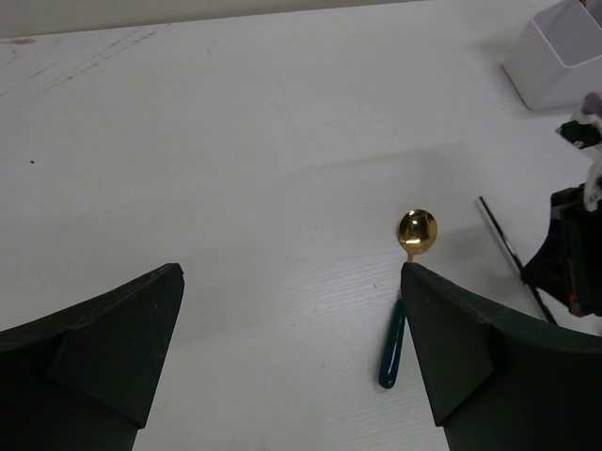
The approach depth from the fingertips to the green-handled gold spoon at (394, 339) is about 0.053 m.
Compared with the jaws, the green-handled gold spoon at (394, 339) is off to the right.
